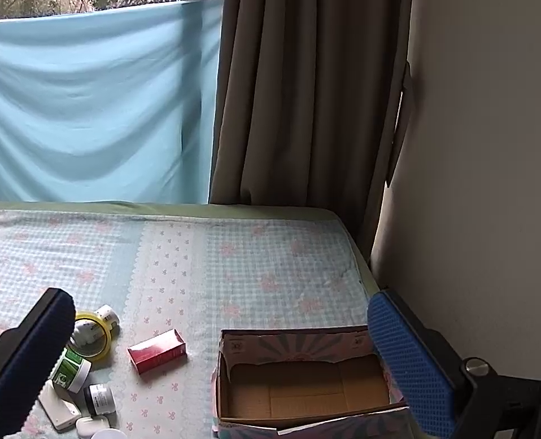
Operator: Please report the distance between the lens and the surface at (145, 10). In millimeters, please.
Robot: 922 millimeters
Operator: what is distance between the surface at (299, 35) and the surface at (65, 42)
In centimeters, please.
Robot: 79.0 centimeters
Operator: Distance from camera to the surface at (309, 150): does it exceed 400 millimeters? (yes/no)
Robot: yes
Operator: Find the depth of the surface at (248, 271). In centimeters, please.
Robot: 84.7 centimeters
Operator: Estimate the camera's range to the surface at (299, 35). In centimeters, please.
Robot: 86.1 centimeters
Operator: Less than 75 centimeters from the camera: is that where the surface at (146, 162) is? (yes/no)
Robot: no
